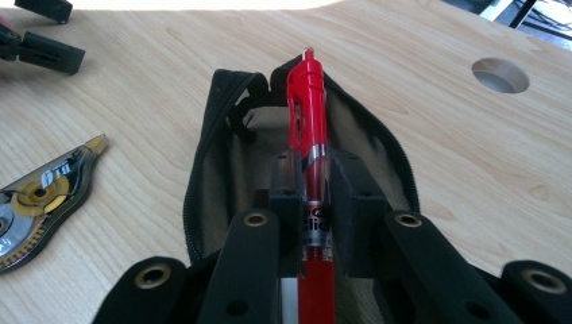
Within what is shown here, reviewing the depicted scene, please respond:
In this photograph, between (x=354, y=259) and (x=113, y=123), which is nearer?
(x=354, y=259)

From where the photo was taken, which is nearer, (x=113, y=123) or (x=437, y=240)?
(x=437, y=240)

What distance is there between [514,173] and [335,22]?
219 mm

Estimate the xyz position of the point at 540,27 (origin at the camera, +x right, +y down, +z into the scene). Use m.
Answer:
(1.173, -0.616, 1.344)

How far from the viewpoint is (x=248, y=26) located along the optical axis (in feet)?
1.000

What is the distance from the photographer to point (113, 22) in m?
0.303

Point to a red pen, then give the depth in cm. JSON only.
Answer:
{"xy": [308, 110], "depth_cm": 12.9}

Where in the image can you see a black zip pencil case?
(209, 162)

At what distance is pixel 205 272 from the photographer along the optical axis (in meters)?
0.067

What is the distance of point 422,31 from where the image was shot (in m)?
0.307

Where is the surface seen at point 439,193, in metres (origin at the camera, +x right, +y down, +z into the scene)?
(0.105, 0.022, 0.200)

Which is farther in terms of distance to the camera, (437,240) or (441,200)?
(441,200)

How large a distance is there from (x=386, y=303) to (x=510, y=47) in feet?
1.108

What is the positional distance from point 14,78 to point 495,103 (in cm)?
41.7

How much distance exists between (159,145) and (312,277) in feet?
0.548

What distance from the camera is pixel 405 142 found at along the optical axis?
22.4 centimetres

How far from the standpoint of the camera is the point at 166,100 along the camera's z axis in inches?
9.57

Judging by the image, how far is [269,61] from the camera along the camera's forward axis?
0.898 feet

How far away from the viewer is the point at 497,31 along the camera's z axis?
1.015ft
